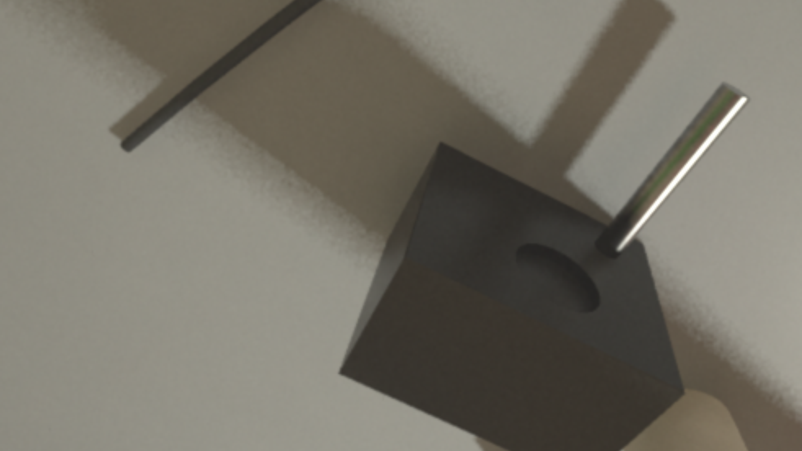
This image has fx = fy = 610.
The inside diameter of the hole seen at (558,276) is 31 millimeters.
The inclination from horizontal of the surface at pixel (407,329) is 0 deg.
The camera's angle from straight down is 32 deg.
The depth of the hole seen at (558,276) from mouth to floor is 4 millimeters.
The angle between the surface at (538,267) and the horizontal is 90 deg.
